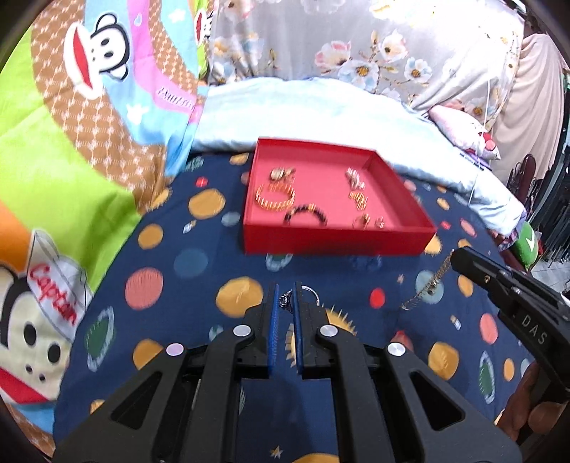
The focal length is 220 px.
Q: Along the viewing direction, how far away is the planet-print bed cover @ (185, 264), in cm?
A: 22.8 centimeters
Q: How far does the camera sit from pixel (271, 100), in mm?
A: 655 millimeters
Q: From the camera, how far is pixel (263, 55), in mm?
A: 846 millimeters
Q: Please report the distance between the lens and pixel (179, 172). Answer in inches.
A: 14.5 inches
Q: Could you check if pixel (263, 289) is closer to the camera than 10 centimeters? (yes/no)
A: no
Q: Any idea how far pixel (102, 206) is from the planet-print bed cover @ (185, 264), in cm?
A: 13.6 centimeters
